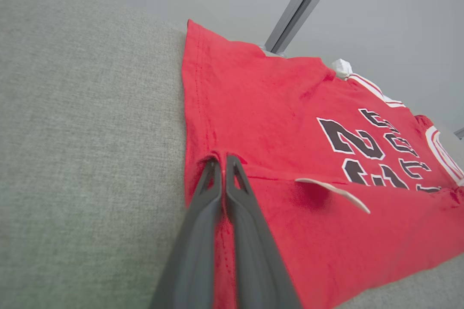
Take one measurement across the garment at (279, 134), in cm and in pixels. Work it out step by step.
Physical size ≈ 27.5 cm
Edge pixels: (185, 50), (427, 268)
Size in the image = sqrt((427 - 185)^2 + (268 - 50)^2) = 326 px
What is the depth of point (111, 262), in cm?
9.3
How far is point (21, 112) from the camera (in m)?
0.114
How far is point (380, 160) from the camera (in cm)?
21.8
